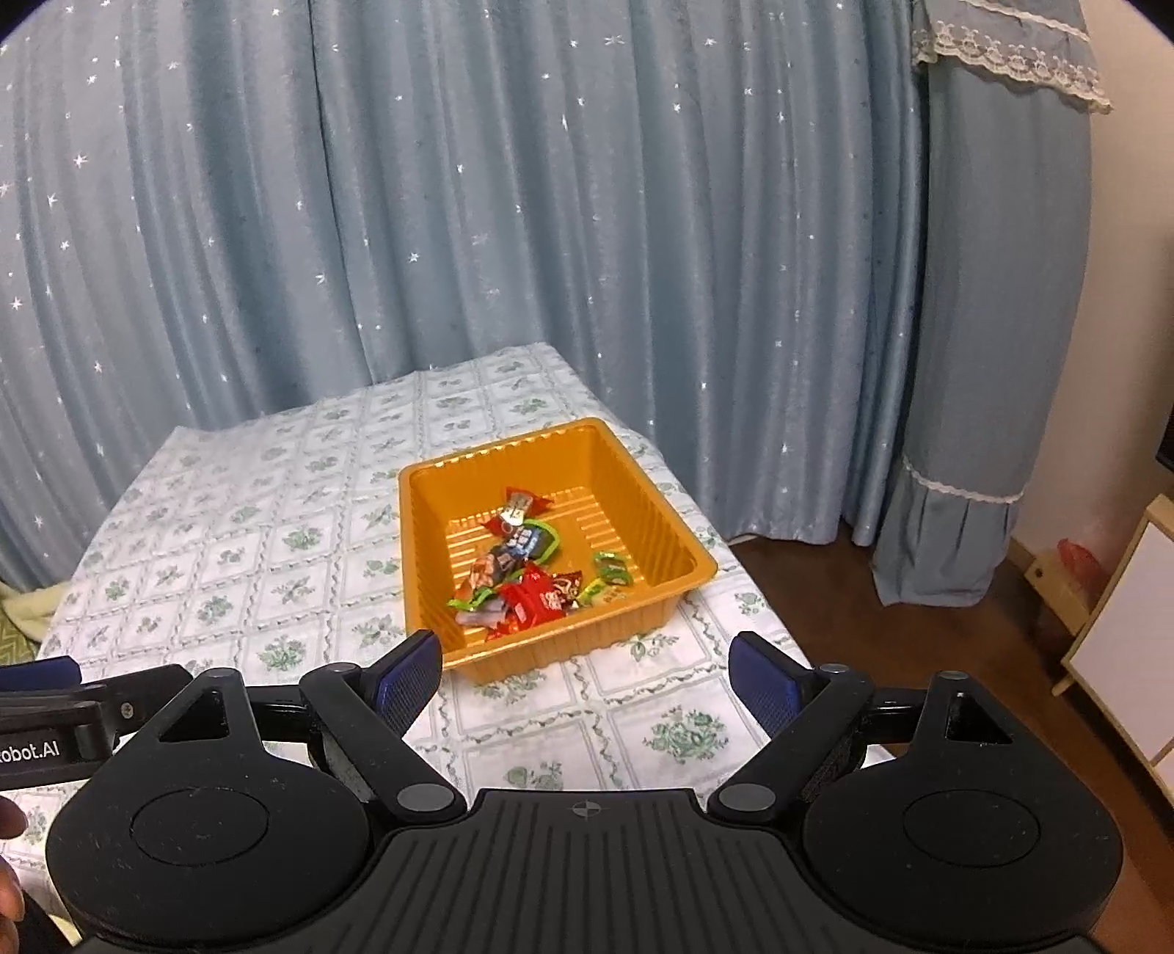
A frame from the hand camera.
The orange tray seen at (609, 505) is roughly 213 mm across.
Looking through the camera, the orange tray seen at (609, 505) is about 527 mm away.
